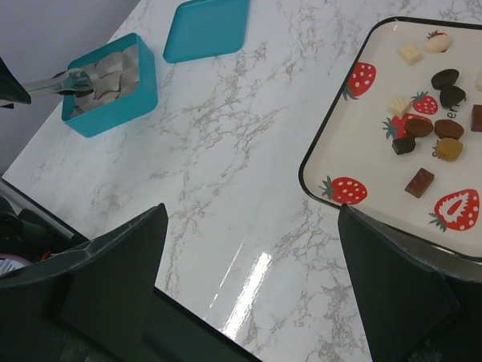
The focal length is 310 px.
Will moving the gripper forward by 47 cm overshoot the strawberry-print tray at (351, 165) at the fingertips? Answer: Yes
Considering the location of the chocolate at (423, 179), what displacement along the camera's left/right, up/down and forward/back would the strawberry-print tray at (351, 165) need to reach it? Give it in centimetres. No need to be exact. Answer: 8 cm right / 2 cm down / 5 cm back
